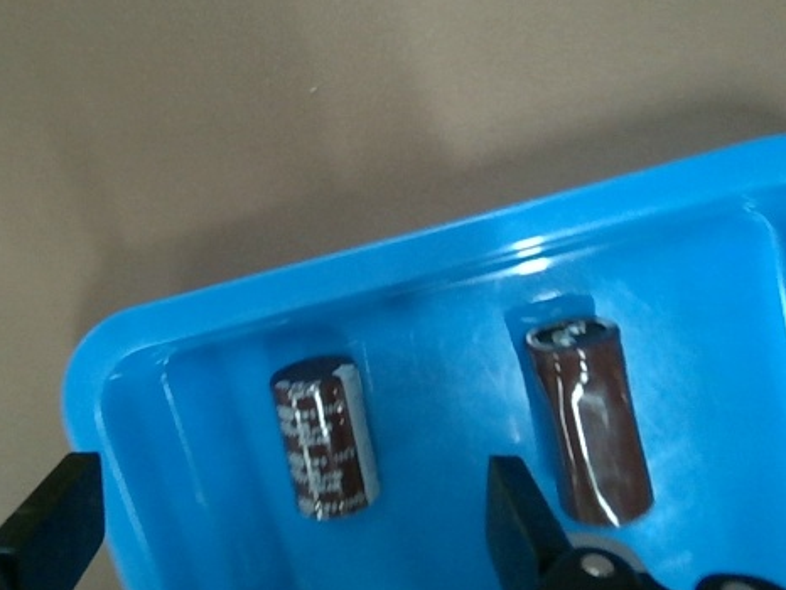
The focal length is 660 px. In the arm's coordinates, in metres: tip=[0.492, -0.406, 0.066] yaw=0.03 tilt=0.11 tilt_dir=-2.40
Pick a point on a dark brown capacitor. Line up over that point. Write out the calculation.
Dark brown capacitor: at (317, 391)
Going straight down, the gripper lands at: (314, 418)
Offset right in the picture ~ 0.001 m
Offset up in the picture ~ 0.008 m
Picture right, in the arm's axes = (cos(yaw), sin(yaw)) = (cos(0.03), sin(0.03)) = (1.000, 0.030)
Picture up, in the arm's axes = (-sin(yaw), cos(yaw)) = (-0.030, 1.000)
Move = offset right * picture right + offset up * picture up = 0.001 * (1.000, 0.030) + 0.008 * (-0.030, 1.000) = (0.001, 0.008) m
Target = tip + move = (0.492, -0.406) + (0.001, 0.008) = (0.493, -0.398) m
Length of the move = sqrt(0.001**2 + 0.008**2) = 0.008 m
Lined up already (within 0.02 m)? 0.008 < 0.02, so yes
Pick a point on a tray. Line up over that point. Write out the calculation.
Tray: at (726, 260)
Going straight down, the gripper lands at: (314, 418)
Offset right in the picture ~ 0.134 m
Offset up in the picture ~ 0.044 m
Picture right, in the arm's axes = (cos(yaw), sin(yaw)) = (cos(0.03), sin(0.03)) = (1.000, 0.030)
Picture up, in the arm's axes = (-sin(yaw), cos(yaw)) = (-0.030, 1.000)
Move = offset right * picture right + offset up * picture up = 0.134 * (1.000, 0.030) + 0.044 * (-0.030, 1.000) = (0.133, 0.048) m
Target = tip + move = (0.492, -0.406) + (0.133, 0.048) = (0.625, -0.358) m
Length of the move = sqrt(0.133**2 + 0.048**2) = 0.141 m
Lined up already (within 0.02 m)? 0.141 >= 0.02, so no
